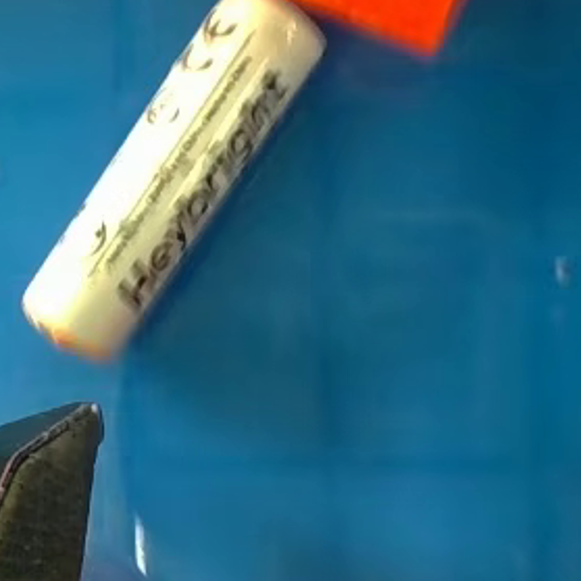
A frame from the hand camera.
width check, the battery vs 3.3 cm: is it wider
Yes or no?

no

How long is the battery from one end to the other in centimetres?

approximately 5.3 cm

